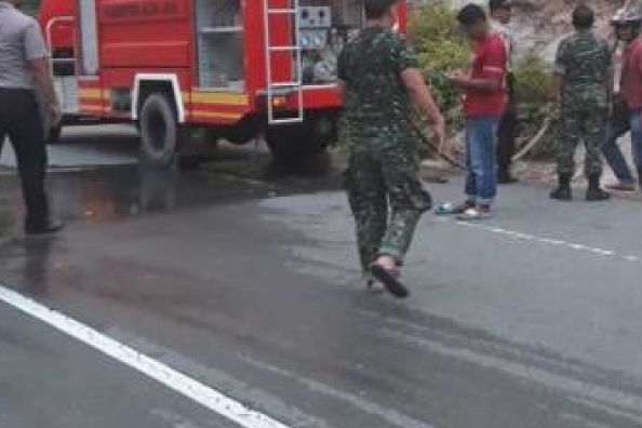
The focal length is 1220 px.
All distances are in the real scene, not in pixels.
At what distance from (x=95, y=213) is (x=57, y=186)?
179cm

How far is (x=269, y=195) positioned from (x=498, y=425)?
6075mm

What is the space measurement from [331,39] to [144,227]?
12.0ft

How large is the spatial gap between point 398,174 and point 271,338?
4.07 ft

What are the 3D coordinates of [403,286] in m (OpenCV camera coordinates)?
(0.45, 0.39, 6.59)

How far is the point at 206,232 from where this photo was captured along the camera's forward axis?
866cm

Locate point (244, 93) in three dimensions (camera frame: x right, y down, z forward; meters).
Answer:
(-0.70, -1.12, 11.31)

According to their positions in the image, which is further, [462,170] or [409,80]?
[462,170]

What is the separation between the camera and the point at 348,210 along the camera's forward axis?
9495 millimetres

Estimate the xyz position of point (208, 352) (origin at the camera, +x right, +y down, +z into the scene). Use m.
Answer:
(-0.51, 0.62, 5.57)

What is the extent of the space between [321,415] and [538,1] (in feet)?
42.3

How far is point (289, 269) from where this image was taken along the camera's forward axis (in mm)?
7322

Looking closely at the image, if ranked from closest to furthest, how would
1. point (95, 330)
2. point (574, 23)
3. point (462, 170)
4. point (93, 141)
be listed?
point (95, 330) < point (574, 23) < point (462, 170) < point (93, 141)

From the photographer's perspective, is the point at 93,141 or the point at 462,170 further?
the point at 93,141

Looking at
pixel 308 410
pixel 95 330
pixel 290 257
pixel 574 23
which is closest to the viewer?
pixel 308 410

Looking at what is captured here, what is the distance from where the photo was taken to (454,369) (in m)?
5.23

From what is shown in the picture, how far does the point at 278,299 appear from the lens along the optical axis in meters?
6.55

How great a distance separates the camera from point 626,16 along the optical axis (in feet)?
34.2

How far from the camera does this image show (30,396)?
5014 millimetres

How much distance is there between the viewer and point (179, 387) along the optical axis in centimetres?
507

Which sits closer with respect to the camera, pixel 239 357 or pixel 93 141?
pixel 239 357

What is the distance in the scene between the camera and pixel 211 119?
11.8 metres

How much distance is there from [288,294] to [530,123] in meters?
6.06
